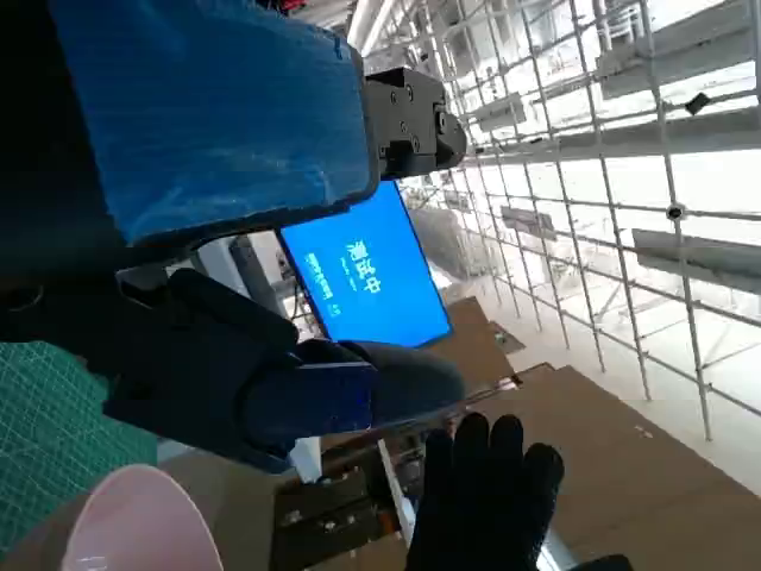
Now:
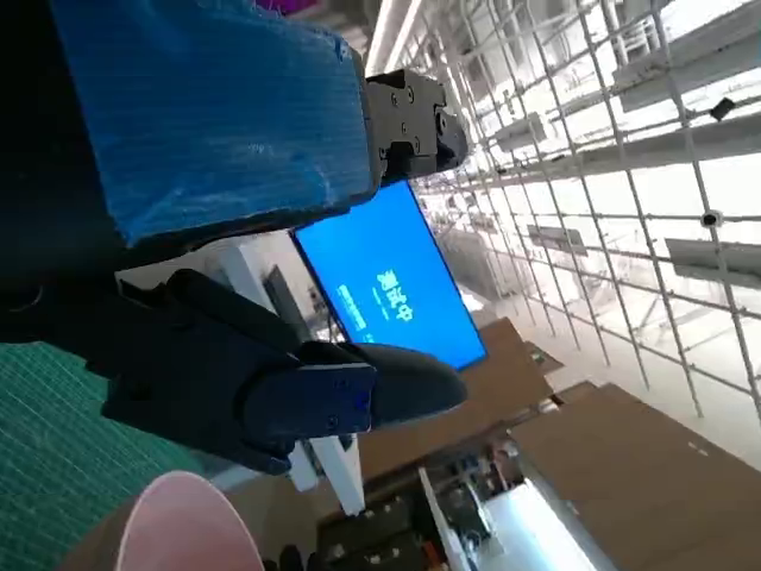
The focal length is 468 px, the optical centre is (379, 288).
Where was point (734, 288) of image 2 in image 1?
[691, 281]
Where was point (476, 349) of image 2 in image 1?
[442, 325]
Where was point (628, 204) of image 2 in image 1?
[600, 192]
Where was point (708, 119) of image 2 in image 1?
[682, 113]
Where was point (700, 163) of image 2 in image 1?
[672, 156]
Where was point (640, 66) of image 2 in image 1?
[623, 54]
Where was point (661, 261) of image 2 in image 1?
[626, 250]
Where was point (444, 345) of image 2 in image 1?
[410, 320]
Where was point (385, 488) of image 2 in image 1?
[344, 457]
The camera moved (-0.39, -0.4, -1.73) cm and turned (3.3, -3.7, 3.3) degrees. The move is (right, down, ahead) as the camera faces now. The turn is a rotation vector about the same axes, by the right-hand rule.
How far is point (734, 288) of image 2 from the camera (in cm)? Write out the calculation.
Match in image 1: (691, 281)
Lens distortion: small
Corrected for the turn = (691, 281) rotated by (-3.3, 3.7, -3.3) degrees = (736, 289)
Shift in x = 736 − 734 = 2 px, too small to triangulate
Depth by eye ≈ 288.4 cm
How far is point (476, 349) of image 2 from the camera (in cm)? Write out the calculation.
Match in image 1: (442, 325)
Lens distortion: small
Corrected for the turn = (442, 325) rotated by (-3.3, 3.7, -3.3) degrees = (476, 348)
Shift in y = 348 − 349 = -1 px, too small to triangulate
Depth by eye ≈ 136.1 cm
